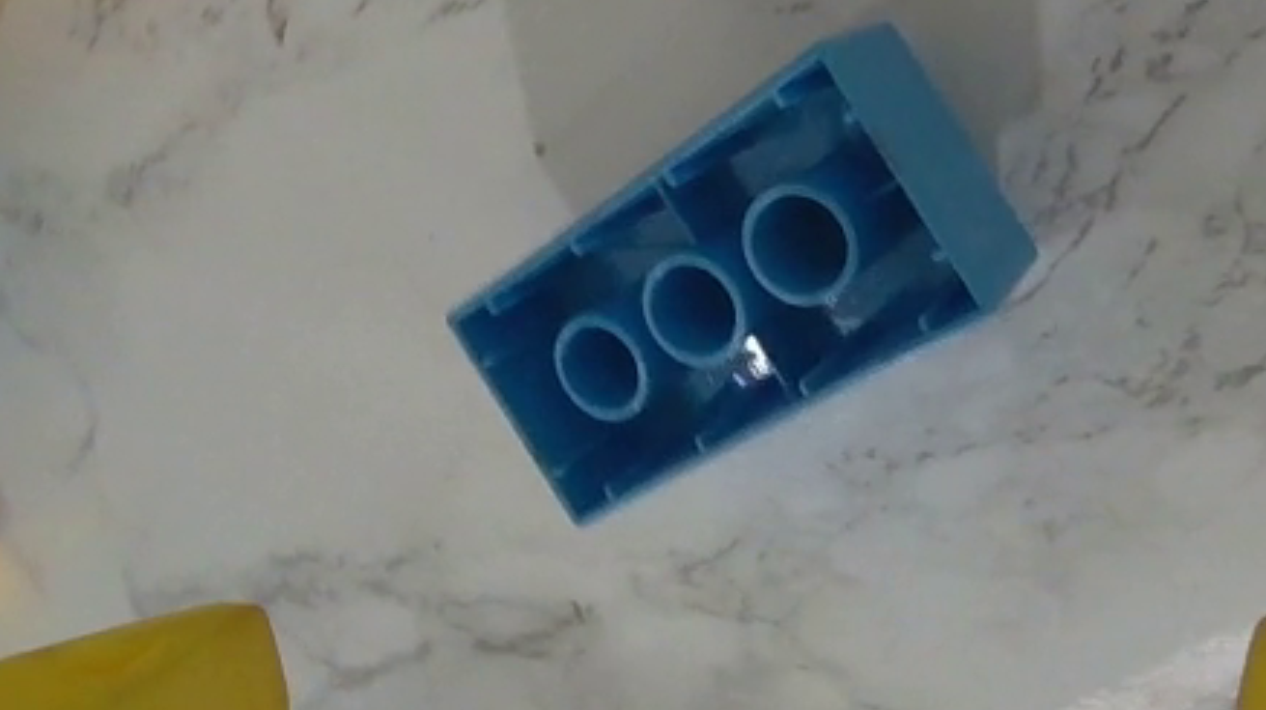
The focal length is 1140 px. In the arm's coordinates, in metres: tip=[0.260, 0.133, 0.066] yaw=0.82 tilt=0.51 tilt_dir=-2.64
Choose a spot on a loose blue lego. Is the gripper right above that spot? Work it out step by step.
Loose blue lego: pixel (745, 270)
Where the gripper would land: (975, 418)
Offset right in the image ≈ -0.020 m
Offset up in the image ≈ 0.022 m
Image right, in the arm's axes = (cos(yaw), sin(yaw)) = (cos(0.82), sin(0.82)) = (0.682, 0.731)
Image up, in the arm's axes = (-sin(yaw), cos(yaw)) = (-0.731, 0.682)
Move = offset right * image right + offset up * image up = -0.020 * (0.682, 0.731) + 0.022 * (-0.731, 0.682) = (-0.030, 0.000) m
Target = tip + move = (0.260, 0.133) + (-0.030, 0.000) = (0.230, 0.133) m
Distance to move = sqrt((-0.030)^2 + 0.000^2) = 0.030 m
Lined up (within 0.02 m)? 0.030 >= 0.02, so no
